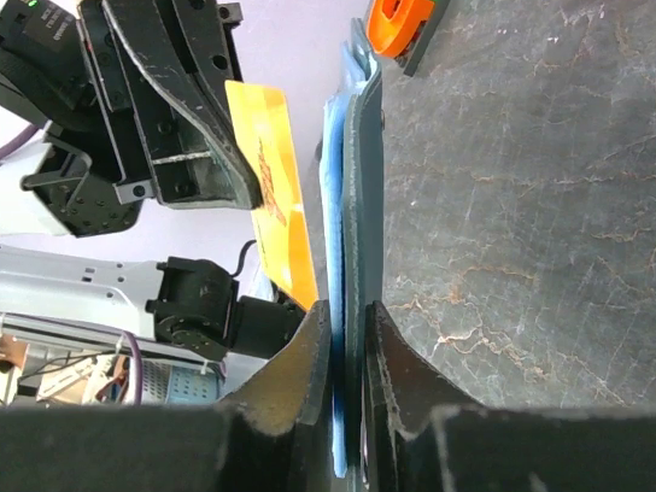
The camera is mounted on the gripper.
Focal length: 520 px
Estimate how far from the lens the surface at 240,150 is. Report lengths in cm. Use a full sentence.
In camera coordinates, the surface at 240,150 has a depth of 21.4 cm.

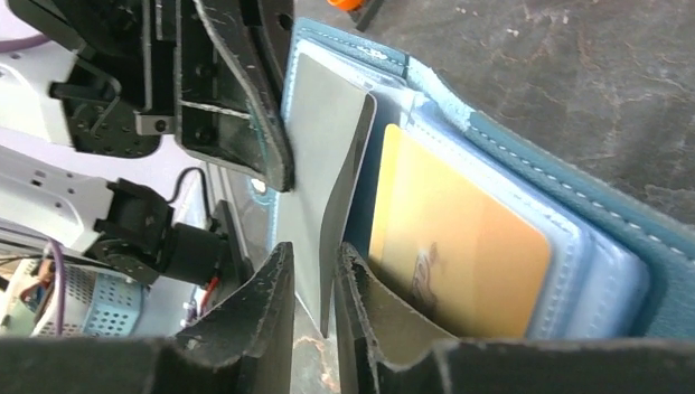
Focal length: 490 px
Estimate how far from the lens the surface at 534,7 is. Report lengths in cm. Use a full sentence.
In camera coordinates, the surface at 534,7 has a depth of 27.3 cm.

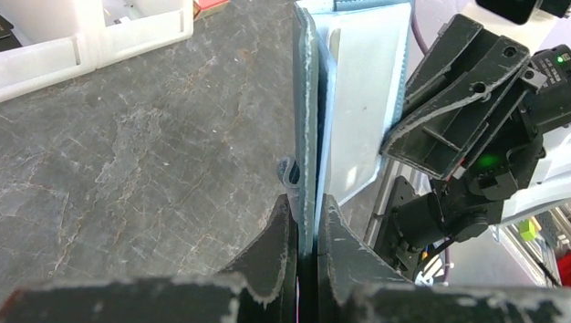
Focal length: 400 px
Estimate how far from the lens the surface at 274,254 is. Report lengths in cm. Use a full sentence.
In camera coordinates, the surface at 274,254 has a depth of 9.0 cm.

